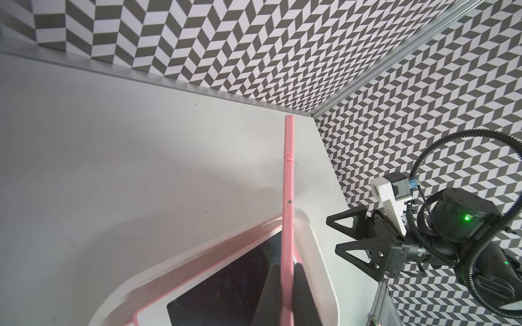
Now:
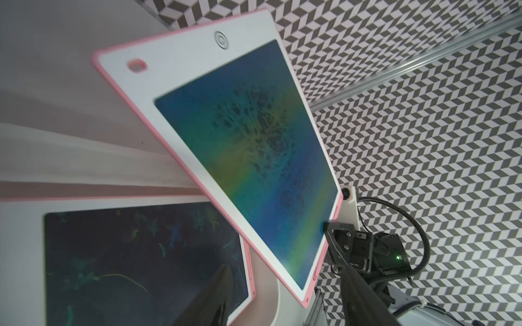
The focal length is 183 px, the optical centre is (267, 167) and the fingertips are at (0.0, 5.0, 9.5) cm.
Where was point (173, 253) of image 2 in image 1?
[246, 298]
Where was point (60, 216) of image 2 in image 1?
[174, 302]
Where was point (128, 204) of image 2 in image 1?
[209, 275]
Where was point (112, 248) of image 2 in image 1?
[208, 312]
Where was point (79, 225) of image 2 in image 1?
[186, 304]
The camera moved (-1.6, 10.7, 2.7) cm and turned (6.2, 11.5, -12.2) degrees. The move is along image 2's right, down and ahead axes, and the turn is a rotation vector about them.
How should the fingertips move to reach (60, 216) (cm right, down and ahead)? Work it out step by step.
Match in image 1: (174, 302)
Lens distortion: small, but non-square pixels can throw off triangulation
Depth ≈ 14.9 cm
Right of the camera ≈ -17.0 cm
Down from the camera ≈ 3.8 cm
From the fingertips = (right, down, depth) − fingertips = (-17.0, 3.8, 14.9) − (0.0, 5.0, 9.5) = (-17.0, -1.2, 5.4) cm
Would closing now pinch that exact spot? no
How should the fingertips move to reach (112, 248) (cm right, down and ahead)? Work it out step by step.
Match in image 1: (208, 312)
Lens distortion: small, but non-square pixels can throw off triangulation
Depth ≈ 17.4 cm
Right of the camera ≈ -14.9 cm
Down from the camera ≈ 7.3 cm
From the fingertips = (right, down, depth) − fingertips = (-14.9, 7.3, 17.4) − (0.0, 5.0, 9.5) = (-14.9, 2.3, 7.9) cm
Would closing now pinch that exact spot? no
